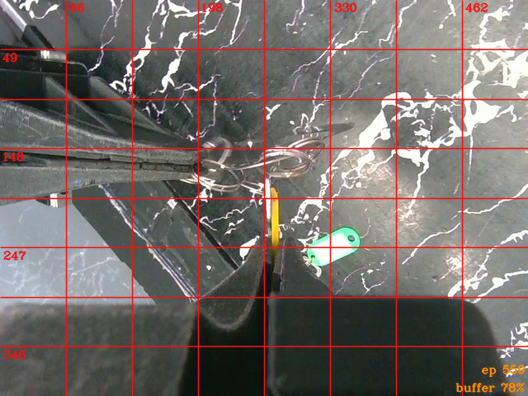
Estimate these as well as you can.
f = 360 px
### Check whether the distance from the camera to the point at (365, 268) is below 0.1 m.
no

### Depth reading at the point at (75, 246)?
about 0.457 m

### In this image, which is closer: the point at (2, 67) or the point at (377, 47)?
the point at (2, 67)

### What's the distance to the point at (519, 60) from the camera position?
about 0.205 m

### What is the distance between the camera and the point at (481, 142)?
about 0.225 m

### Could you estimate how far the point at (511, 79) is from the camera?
about 0.209 m

